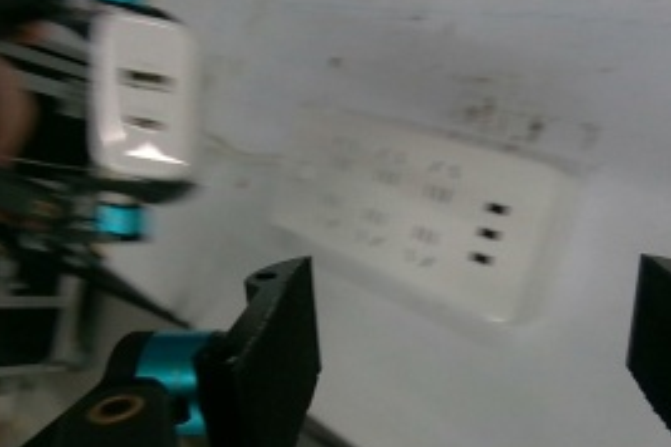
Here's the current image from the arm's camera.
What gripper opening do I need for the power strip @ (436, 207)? 89mm wide.
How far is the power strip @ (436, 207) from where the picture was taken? Maybe 314mm.
